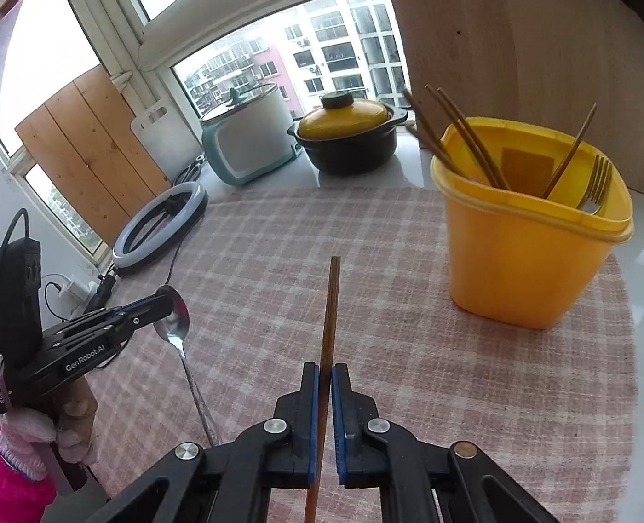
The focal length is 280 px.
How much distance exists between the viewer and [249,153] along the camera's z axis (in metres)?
0.483

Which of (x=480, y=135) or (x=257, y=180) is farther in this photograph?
(x=257, y=180)

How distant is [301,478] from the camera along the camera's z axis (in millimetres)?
56

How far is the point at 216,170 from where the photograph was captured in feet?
1.551

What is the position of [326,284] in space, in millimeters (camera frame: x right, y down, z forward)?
(5, 25, 304)

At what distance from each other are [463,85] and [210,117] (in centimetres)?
42.6

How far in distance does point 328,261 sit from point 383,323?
0.342 ft

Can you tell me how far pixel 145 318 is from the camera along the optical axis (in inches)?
7.51

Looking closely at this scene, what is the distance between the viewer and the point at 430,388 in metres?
0.200

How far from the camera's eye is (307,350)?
259 millimetres

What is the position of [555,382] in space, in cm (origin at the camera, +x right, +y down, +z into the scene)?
(19.8, 9.4, 16.0)

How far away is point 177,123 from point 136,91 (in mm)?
169

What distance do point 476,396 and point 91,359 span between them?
28.1 centimetres

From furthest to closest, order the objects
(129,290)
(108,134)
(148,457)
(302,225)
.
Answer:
1. (108,134)
2. (129,290)
3. (302,225)
4. (148,457)

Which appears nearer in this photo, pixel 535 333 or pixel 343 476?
pixel 343 476

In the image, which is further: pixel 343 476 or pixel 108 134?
pixel 108 134

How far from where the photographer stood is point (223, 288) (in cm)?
35.1

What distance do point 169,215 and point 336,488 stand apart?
0.605m

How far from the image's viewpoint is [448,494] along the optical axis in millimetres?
47

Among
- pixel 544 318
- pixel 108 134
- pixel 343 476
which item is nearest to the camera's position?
pixel 343 476

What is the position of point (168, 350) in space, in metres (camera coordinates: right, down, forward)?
(-0.198, 0.109, 0.311)

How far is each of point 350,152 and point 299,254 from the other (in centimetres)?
17.2

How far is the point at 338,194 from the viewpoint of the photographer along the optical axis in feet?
1.339
